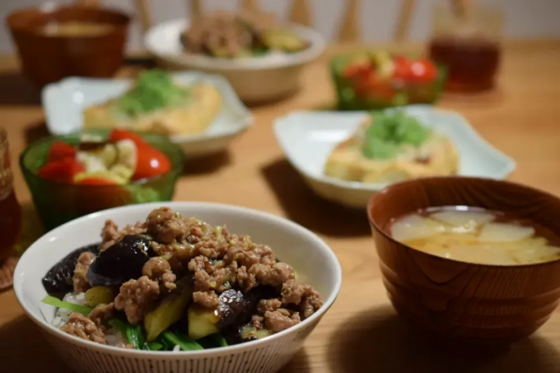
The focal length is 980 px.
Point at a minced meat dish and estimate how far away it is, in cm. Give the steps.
Position in the image: (176, 287)
Edge pixels: (43, 282), (318, 294)
Span in the image = sqrt((318 - 43)^2 + (294 - 282)^2) = 275 px
Actual span ≈ 15.1 cm
Depth = focal length * actual span / span in the image = 980 * 15.1 / 275 = 53.8 cm
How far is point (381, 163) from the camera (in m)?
0.73
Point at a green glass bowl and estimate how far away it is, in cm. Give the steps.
Position in the image: (94, 196)
Edge pixels: (30, 189), (180, 174)
Span in the image = sqrt((180 - 30)^2 + (189 - 174)^2) = 151 px
Actual span ≈ 10.0 cm
Depth = focal length * actual span / span in the image = 980 * 10.0 / 151 = 64.9 cm
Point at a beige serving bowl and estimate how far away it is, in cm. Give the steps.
Position in the image: (238, 70)
Edge pixels: (146, 47), (300, 71)
Span in the image = sqrt((300 - 146)^2 + (71 - 47)^2) = 156 px
Actual span ≈ 15.3 cm
Depth = focal length * actual span / span in the image = 980 * 15.3 / 156 = 96.1 cm
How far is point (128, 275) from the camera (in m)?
0.53
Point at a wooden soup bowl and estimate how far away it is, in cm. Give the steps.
Position in the image: (67, 48)
Edge pixels: (14, 41), (125, 44)
Span in the image = sqrt((125 - 14)^2 + (44 - 41)^2) = 111 px
Actual span ≈ 10.4 cm
Depth = focal length * actual span / span in the image = 980 * 10.4 / 111 = 91.8 cm
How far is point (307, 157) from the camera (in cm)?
79.6
